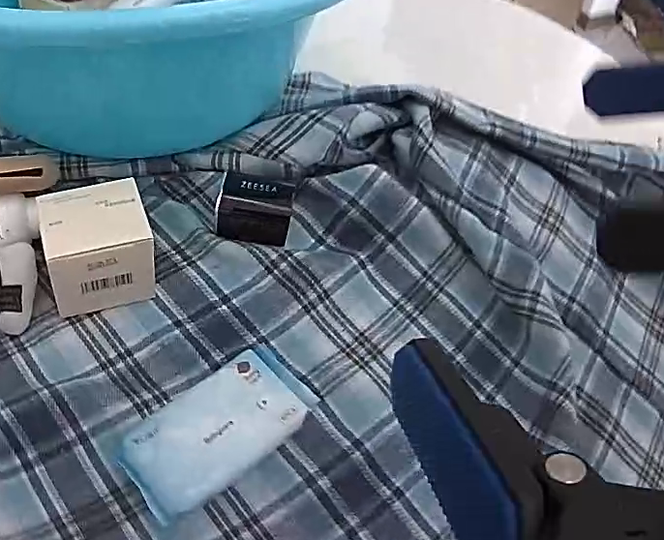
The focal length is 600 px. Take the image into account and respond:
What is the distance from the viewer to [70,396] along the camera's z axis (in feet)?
0.82

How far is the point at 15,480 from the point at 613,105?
0.28 metres

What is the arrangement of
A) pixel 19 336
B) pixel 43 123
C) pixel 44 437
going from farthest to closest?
pixel 43 123 → pixel 19 336 → pixel 44 437

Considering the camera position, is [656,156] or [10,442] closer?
[10,442]

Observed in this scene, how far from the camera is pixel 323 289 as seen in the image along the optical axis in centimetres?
31.9

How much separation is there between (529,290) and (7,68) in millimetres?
306

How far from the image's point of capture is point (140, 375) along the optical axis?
272 mm

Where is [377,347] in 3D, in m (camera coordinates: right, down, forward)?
(0.025, 0.041, 0.310)

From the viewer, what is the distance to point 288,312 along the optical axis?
1.019 feet

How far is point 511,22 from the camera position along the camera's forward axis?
57.3 cm

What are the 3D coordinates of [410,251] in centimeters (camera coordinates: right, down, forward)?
(4.7, -1.0, 34.8)

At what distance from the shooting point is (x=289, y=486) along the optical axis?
0.26m

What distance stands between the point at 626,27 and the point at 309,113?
2.61 m

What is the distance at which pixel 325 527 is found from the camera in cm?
24.8

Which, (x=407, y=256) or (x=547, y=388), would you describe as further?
(x=407, y=256)

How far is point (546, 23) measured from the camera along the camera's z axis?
1.944ft

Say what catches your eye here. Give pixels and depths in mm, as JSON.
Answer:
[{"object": "black box", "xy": [257, 204], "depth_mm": 312}, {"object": "light blue tissue pack", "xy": [210, 427], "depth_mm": 243}, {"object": "blue basin", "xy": [129, 99], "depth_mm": 281}, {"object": "white box", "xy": [95, 256], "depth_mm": 251}]

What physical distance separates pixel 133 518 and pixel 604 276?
1.005ft
